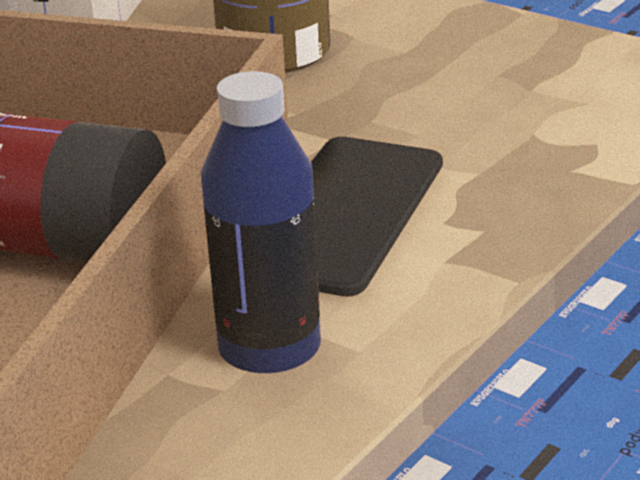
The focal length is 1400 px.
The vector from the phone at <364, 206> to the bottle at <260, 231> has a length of 0.17 m.
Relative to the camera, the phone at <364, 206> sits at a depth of 0.81 m.
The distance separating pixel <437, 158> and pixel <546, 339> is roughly 0.92 m.
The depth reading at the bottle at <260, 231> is 0.65 m.
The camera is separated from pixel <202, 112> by 0.89 m.
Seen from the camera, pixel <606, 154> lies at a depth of 0.87 m.
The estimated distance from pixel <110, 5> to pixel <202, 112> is 0.19 m.
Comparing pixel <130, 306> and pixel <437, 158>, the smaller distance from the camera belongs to pixel <130, 306>.
